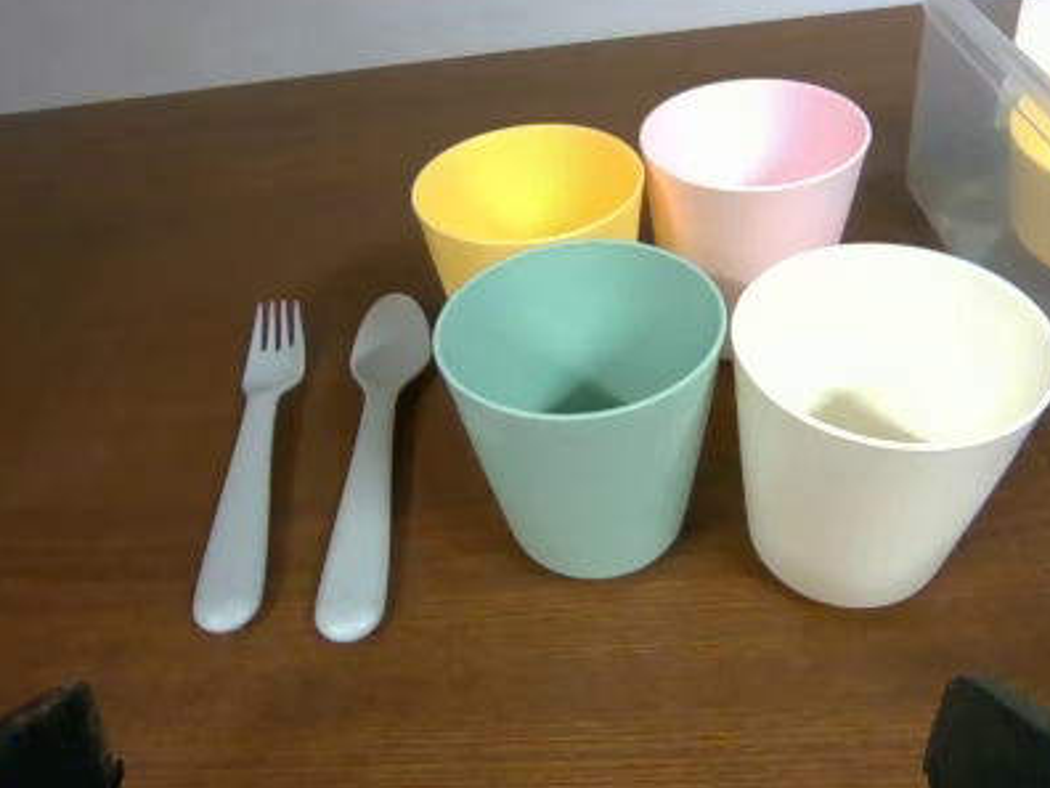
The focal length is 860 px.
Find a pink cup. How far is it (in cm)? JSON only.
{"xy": [754, 144], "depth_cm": 32.1}
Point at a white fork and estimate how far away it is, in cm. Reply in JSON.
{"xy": [229, 577], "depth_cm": 28.4}
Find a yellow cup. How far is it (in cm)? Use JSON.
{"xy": [536, 184], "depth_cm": 31.9}
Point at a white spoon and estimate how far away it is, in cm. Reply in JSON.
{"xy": [388, 354], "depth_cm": 35.2}
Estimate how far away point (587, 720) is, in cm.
24.1
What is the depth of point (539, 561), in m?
0.28
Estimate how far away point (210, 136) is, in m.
0.54
